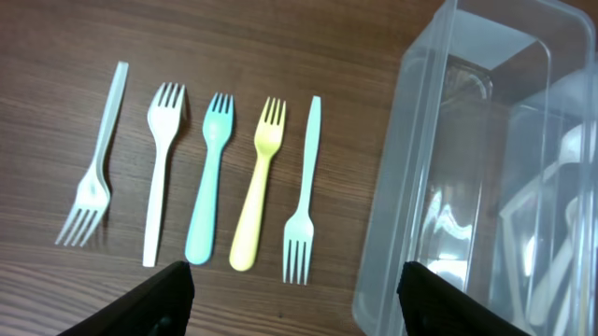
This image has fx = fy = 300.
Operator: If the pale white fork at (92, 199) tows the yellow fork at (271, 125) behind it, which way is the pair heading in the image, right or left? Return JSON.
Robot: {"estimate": "left"}
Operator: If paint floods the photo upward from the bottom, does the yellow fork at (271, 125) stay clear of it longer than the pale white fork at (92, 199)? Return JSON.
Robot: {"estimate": "yes"}
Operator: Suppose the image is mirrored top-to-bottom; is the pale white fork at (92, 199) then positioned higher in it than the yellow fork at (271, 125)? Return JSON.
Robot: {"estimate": "yes"}
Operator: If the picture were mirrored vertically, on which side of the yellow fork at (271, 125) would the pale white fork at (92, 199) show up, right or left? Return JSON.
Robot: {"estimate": "left"}
